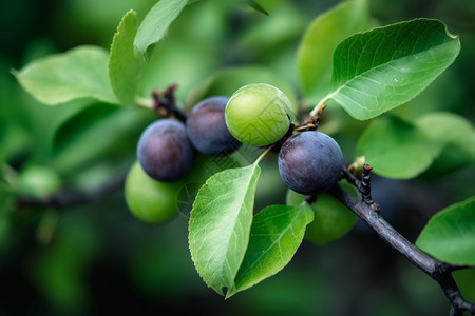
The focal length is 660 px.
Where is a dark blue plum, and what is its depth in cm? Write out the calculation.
Position in the image: (310, 162)
Opposite edges: (279, 172), (341, 152)
Span in the image = sqrt((341 - 279)^2 + (172 - 152)^2) = 65 px
Physical span: about 2.3 cm
Depth = focal length * physical span / span in the image = 660 * 2.3 / 65 = 23.4 cm
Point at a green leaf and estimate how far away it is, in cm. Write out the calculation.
Position in the image: (390, 65)
Opposite edges: (314, 111), (452, 35)
Span in the image = sqrt((452 - 314)^2 + (111 - 35)^2) = 158 px
Physical span: about 5.8 cm
Depth = focal length * physical span / span in the image = 660 * 5.8 / 158 = 24.2 cm
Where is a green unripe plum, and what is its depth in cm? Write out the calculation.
Position in the image: (325, 217)
Opposite edges: (287, 193), (347, 232)
Span in the image = sqrt((347 - 287)^2 + (232 - 193)^2) = 72 px
Physical span: about 2.8 cm
Depth = focal length * physical span / span in the image = 660 * 2.8 / 72 = 25.7 cm
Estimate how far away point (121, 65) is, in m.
0.260
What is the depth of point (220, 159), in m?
0.276
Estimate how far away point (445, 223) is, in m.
0.234
